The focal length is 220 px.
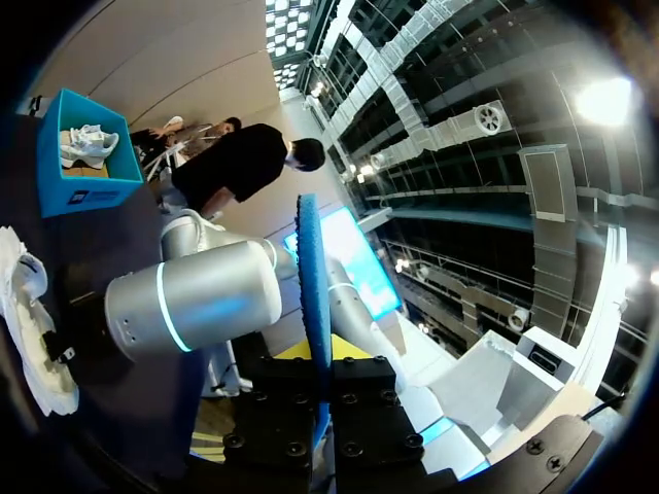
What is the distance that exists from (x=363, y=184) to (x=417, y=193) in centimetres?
206.7

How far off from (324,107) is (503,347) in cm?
673.2

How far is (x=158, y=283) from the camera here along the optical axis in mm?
153

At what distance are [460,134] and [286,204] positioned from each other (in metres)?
3.12

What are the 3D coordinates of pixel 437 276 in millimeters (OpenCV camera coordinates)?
(2764, 605, 4974)

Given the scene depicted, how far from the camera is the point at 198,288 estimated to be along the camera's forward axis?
0.17 meters

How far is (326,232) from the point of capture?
1.89 meters

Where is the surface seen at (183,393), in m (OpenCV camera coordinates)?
(-0.406, 0.400, 0.418)

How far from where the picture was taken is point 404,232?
18.956ft

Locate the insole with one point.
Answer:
(312,279)

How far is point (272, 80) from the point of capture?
1.82 meters

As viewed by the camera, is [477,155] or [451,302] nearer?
[477,155]

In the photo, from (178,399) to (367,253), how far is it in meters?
1.70

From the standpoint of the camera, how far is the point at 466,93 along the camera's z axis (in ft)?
7.20

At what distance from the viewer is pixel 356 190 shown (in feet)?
21.90

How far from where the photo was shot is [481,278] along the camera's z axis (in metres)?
3.68

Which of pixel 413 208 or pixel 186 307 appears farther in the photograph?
pixel 413 208

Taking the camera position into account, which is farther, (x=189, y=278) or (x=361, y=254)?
(x=361, y=254)
